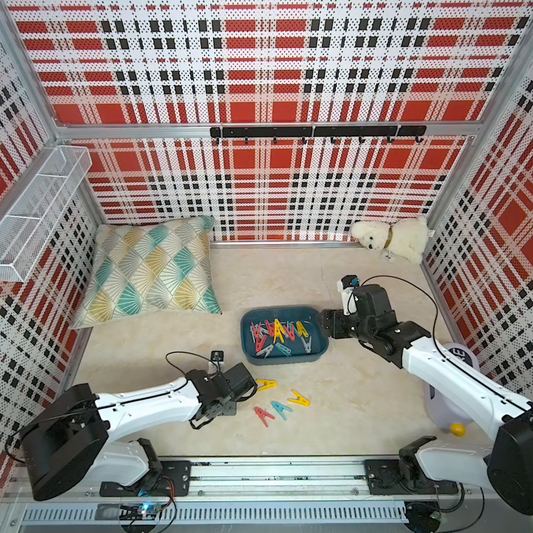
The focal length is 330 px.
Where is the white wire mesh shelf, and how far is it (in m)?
(11, 251), 0.704 m
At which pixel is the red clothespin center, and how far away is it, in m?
(262, 415), 0.845 m
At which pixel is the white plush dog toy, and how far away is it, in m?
(407, 240), 1.160 m
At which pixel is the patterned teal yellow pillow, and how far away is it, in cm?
(165, 266), 95.2 cm
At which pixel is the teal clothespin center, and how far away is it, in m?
(279, 408), 0.851 m
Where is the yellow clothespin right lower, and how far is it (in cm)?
(301, 400), 86.0 cm
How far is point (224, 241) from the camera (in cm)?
130.6
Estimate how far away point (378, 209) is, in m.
1.188
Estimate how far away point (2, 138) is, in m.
0.743
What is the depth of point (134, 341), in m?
0.996
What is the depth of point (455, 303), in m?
1.078
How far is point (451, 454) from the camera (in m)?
0.561
